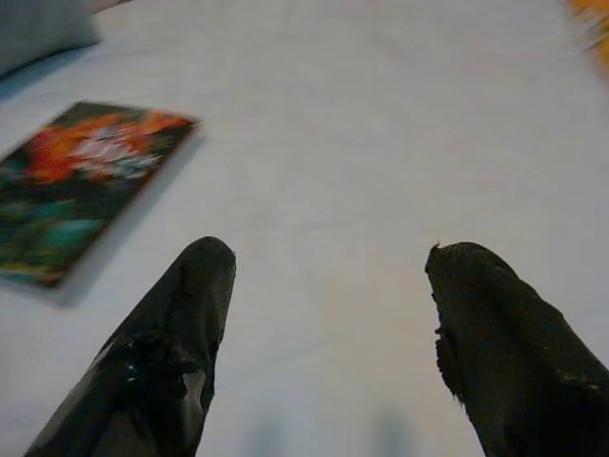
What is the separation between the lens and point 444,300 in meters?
0.09

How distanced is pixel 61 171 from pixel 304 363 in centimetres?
26.4

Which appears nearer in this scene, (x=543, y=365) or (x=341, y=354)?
(x=543, y=365)

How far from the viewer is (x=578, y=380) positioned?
5.7 centimetres

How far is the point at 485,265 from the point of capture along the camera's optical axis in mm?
82

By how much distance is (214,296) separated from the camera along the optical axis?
8.4 centimetres

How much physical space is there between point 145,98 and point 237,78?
0.369 feet

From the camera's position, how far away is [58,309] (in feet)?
0.84

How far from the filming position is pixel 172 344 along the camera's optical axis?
0.06m

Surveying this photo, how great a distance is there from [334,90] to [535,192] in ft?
0.82

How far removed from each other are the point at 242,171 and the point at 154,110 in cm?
11.6

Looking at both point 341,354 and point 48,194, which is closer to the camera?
point 341,354

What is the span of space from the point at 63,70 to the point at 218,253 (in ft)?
1.61

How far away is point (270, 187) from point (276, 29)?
352 mm

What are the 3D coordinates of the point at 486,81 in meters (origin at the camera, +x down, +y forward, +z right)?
(-0.194, 0.515, 0.247)

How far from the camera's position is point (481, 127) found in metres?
0.44

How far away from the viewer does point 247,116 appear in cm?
42.0

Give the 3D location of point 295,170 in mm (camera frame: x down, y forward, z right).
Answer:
(-52, 365, -8)

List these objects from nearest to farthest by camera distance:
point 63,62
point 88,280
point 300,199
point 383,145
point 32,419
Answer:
point 32,419
point 88,280
point 300,199
point 383,145
point 63,62

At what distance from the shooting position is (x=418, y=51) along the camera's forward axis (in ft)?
1.84

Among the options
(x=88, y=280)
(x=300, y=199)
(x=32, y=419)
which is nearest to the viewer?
(x=32, y=419)

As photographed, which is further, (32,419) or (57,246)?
(57,246)

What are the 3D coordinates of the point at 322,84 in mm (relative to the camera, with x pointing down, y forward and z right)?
(-176, 478, 23)
